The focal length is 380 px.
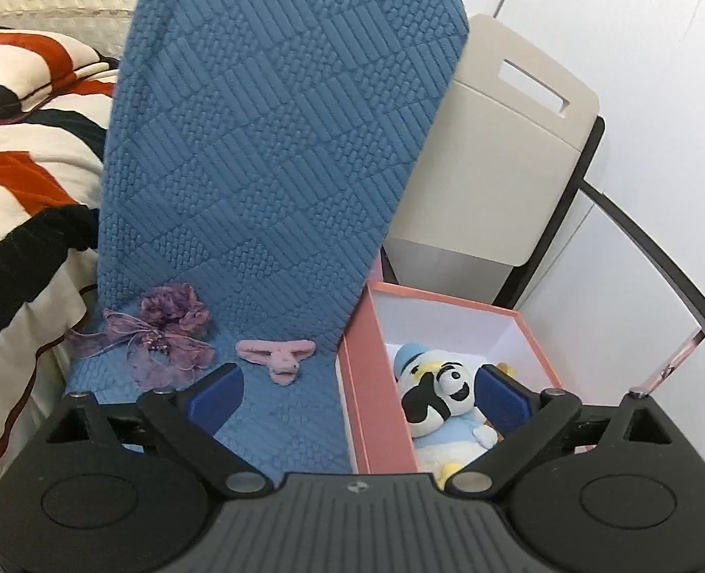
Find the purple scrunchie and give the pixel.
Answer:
(156, 337)

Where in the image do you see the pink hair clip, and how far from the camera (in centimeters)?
(279, 354), 52.9 centimeters

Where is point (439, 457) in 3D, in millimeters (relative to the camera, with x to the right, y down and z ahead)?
(96, 189, 382)

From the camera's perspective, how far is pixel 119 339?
17.83 inches

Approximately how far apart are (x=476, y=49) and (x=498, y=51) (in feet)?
0.13

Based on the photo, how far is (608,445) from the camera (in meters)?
0.07

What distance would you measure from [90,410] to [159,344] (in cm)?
44.7

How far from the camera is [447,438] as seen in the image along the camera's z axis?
1.312 feet

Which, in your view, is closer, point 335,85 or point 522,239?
point 335,85

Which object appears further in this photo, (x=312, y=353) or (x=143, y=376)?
(x=312, y=353)

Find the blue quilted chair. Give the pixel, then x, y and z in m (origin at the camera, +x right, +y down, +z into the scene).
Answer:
[269, 153], at (-0.099, -0.157, 0.421)

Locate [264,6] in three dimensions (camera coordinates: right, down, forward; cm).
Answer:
(-9.9, -30.9, 32.6)

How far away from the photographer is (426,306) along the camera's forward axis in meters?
0.62

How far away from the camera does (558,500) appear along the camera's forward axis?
0.171 ft

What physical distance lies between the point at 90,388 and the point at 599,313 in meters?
0.81

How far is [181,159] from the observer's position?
1.318ft

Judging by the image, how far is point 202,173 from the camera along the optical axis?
0.42 metres

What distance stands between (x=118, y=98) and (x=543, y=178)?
63.4 centimetres

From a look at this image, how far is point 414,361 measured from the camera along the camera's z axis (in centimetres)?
52.3

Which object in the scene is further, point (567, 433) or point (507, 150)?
point (507, 150)
